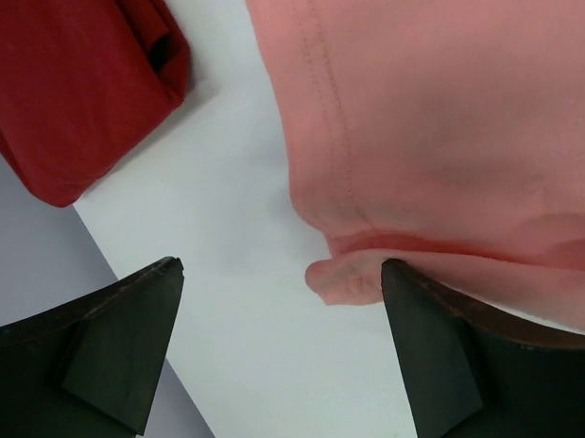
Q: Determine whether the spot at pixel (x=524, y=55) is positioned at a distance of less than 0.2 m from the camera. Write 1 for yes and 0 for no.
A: 1
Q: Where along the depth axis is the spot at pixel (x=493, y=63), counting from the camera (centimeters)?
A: It's roughly 10.7 cm from the lens.
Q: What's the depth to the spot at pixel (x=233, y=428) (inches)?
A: Roughly 14.6 in.
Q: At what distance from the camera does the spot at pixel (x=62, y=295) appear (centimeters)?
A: Close to 34.2 cm.
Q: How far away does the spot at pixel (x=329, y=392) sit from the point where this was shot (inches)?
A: The depth is 9.5 in.
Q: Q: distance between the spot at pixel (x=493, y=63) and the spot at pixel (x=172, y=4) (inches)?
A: Around 5.4 in.
